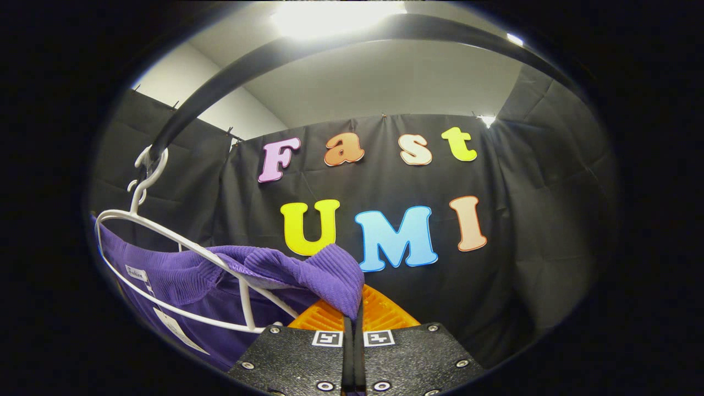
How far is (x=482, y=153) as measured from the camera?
83.3 cm

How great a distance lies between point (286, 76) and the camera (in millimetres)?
1921

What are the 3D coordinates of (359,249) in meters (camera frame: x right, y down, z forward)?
(0.028, 0.254, 0.799)

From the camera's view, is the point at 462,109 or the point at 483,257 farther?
the point at 462,109

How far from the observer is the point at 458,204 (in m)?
0.772

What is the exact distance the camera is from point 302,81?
2.091m

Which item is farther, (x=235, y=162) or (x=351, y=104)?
(x=351, y=104)

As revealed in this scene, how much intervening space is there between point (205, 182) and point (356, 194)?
1.152 meters

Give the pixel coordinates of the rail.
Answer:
(231,75)

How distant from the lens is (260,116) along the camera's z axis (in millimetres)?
2556

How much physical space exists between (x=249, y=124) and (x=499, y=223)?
352.8 cm

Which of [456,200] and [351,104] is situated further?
[351,104]

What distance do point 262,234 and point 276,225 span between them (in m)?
0.115

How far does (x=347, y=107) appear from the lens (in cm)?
275.7

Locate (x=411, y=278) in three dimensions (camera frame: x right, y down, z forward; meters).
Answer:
(0.264, 0.393, 0.701)

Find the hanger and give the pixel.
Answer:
[182, 275]

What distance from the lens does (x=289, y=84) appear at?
211.8cm

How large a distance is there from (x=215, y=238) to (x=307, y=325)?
1.233m

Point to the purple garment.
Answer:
[324, 275]

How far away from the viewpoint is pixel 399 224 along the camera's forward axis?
80.4 centimetres
